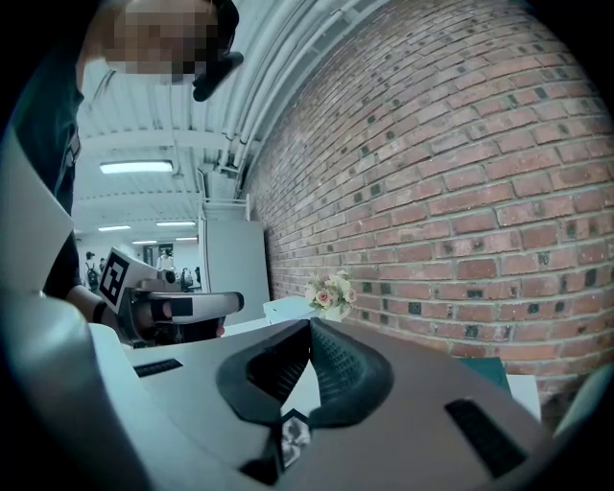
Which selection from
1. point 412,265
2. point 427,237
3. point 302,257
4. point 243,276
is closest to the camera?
point 427,237

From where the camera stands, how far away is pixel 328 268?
0.724m

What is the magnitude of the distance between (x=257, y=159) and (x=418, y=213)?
2093 mm

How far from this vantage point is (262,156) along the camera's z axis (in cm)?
163.9

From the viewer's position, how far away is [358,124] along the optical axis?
1.707 ft

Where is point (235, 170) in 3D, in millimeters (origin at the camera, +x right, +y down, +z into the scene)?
(-1150, -1178, 1988)

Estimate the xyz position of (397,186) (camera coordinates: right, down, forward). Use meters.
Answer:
(0.299, -0.199, 0.426)

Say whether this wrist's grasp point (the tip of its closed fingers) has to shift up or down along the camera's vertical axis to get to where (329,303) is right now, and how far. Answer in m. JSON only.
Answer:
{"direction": "down", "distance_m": 0.115}

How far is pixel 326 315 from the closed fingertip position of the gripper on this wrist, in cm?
40.4

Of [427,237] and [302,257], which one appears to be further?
[302,257]

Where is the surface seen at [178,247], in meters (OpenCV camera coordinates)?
(-4.022, 0.081, 3.611)

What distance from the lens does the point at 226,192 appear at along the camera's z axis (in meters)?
2.661

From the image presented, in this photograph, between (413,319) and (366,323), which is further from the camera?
(366,323)

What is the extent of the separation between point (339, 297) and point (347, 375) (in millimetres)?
374

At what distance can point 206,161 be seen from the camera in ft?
6.879

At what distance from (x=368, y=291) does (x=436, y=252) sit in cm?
28.5

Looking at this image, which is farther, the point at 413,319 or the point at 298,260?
the point at 298,260

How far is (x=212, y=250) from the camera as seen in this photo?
3.526ft

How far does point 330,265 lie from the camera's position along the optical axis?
71.2 cm

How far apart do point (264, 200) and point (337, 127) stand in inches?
43.99

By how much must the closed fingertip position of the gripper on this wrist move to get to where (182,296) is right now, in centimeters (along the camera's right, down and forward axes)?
(-12.6, 0.1, 1.4)

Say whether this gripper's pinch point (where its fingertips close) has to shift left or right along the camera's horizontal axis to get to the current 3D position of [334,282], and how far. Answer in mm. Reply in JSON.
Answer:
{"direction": "right", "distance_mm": 83}

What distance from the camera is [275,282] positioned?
1332mm

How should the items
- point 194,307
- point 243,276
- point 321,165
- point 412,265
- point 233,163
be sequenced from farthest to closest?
point 233,163, point 243,276, point 321,165, point 412,265, point 194,307

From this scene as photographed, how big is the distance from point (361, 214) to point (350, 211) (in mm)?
58

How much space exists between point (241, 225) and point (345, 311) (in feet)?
3.835

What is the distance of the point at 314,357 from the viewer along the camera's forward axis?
0.094 metres
